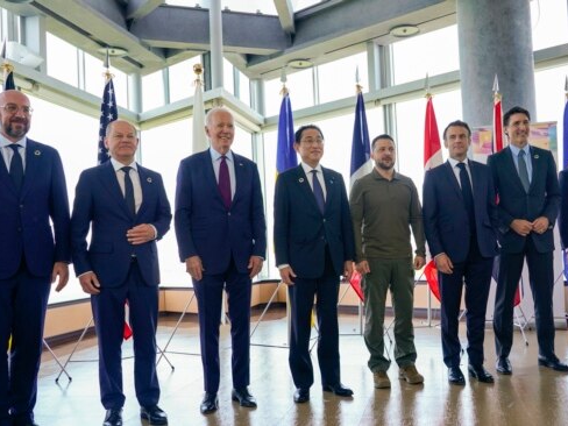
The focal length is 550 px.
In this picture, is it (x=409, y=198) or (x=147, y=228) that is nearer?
(x=147, y=228)

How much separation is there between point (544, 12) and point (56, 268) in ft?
19.7

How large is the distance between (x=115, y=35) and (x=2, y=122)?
193 inches

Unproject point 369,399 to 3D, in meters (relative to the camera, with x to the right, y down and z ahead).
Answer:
(0.47, 1.04, 3.01)

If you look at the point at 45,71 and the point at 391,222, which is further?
the point at 45,71

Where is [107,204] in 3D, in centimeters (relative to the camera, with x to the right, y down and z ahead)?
(-87, -4, 276)

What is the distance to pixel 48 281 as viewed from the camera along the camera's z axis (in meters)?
2.75

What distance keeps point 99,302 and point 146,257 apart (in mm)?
300

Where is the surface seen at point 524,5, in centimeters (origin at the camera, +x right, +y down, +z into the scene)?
(258, -223, 571)

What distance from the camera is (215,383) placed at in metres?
2.98

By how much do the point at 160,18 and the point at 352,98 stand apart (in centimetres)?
287

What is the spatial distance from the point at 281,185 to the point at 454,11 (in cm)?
459

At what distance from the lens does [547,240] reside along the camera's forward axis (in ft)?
11.2

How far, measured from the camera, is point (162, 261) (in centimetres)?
848

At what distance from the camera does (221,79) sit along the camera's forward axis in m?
7.41

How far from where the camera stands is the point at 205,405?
2.95 meters

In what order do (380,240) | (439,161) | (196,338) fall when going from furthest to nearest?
(196,338) > (439,161) > (380,240)

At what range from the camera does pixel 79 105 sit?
696cm

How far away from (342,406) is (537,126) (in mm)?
3715

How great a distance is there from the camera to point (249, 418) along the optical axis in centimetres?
280

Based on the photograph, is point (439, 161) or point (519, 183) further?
point (439, 161)

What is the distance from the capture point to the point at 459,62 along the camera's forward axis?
6257 mm

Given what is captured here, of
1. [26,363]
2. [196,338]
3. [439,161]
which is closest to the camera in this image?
[26,363]
